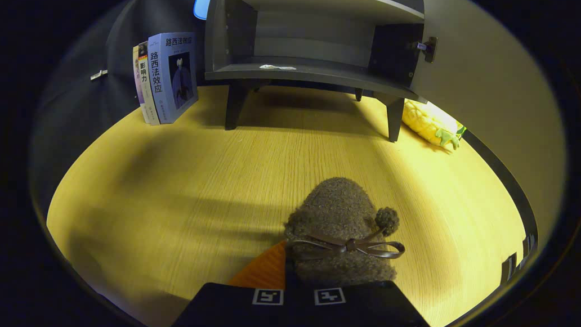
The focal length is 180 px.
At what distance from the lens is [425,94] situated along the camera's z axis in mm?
212

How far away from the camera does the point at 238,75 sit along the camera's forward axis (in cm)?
22.8

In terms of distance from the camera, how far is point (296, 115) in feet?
1.24

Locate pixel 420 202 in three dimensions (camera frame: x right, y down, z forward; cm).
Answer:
(17.4, 6.1, 19.8)

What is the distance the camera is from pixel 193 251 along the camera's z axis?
0.456ft

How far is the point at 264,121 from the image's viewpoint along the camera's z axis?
0.35 metres

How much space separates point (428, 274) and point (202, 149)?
0.35 metres

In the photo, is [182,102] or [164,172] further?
[182,102]

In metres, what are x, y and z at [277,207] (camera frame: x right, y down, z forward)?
(-0.014, 0.054, 0.190)

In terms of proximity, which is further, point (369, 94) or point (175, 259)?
point (369, 94)

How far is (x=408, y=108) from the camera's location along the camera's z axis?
36.3 cm

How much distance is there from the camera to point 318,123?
1.158 feet

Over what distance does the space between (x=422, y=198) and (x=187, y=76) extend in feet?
1.82

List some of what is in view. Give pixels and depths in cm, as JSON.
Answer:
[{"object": "wooden desk", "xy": [172, 192], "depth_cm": 19.4}, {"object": "shoe cabinet", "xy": [313, 29], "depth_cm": 36.7}]

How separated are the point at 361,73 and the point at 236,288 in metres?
0.39

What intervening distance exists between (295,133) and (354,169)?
125mm

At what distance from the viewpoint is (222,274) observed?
0.408 feet

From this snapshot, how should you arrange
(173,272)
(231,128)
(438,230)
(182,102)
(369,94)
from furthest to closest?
(369,94), (182,102), (231,128), (438,230), (173,272)
